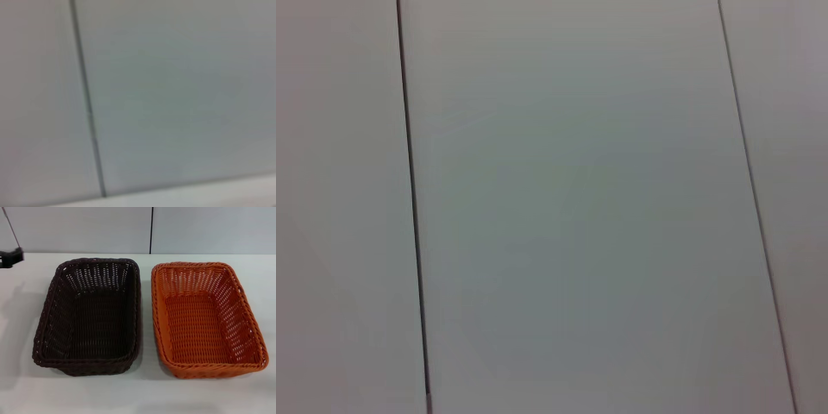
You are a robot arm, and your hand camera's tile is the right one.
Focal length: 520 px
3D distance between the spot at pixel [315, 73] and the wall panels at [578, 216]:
26.8 cm
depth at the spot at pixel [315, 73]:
44.4 cm
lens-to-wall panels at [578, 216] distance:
52.6 cm
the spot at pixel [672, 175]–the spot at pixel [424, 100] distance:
27.5 cm
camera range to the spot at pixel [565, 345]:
49.3 cm
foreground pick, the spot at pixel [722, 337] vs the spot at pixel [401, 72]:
the spot at pixel [401, 72]
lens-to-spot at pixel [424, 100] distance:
48.7 cm
